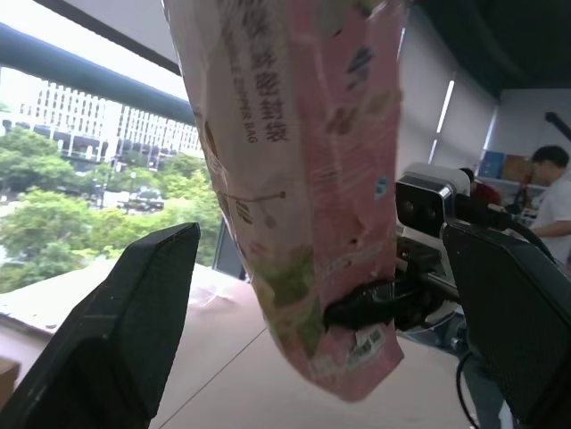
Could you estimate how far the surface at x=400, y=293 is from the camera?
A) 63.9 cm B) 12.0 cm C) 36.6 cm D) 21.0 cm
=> D) 21.0 cm
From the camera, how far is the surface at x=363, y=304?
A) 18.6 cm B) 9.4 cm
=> A) 18.6 cm
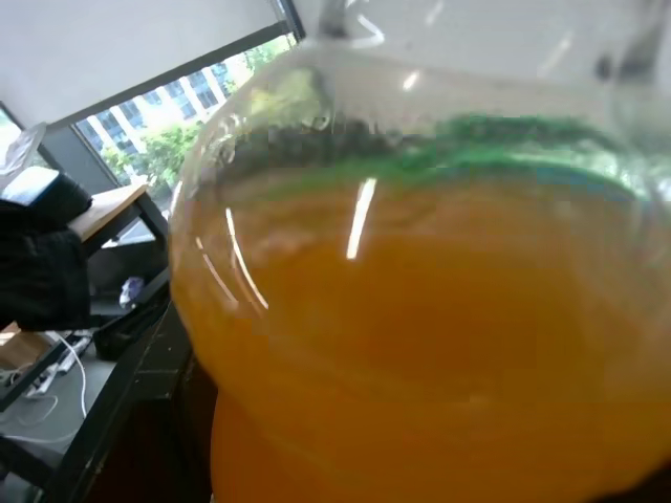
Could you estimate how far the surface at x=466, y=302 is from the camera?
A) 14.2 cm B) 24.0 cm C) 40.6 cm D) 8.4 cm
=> D) 8.4 cm
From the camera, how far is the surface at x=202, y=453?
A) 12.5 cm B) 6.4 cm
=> B) 6.4 cm
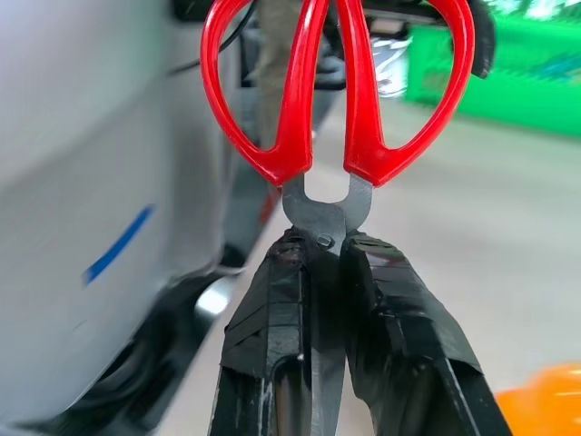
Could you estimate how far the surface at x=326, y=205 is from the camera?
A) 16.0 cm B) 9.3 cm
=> B) 9.3 cm
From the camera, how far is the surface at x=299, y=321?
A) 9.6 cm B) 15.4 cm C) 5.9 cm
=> C) 5.9 cm
